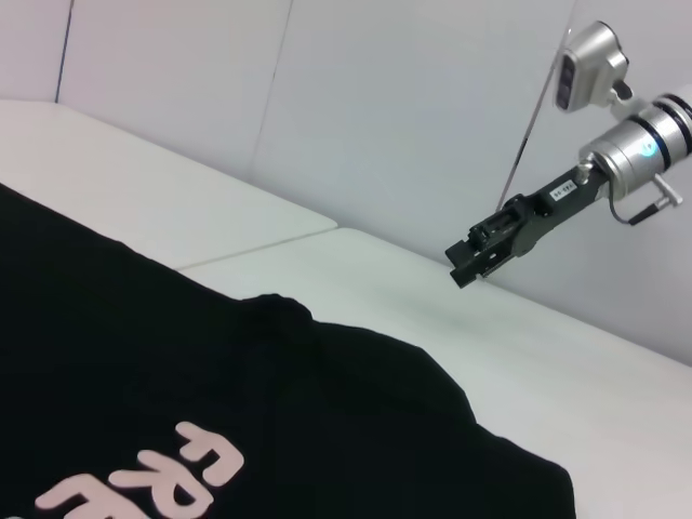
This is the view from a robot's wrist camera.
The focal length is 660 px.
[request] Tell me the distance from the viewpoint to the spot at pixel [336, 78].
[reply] 85.9 cm.
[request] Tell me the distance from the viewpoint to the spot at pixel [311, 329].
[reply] 53.5 cm.
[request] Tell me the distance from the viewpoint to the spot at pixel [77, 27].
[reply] 99.2 cm.
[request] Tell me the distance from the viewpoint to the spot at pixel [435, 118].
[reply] 81.9 cm.
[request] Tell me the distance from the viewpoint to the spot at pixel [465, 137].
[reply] 80.9 cm.
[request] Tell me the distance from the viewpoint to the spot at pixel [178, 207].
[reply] 76.5 cm.
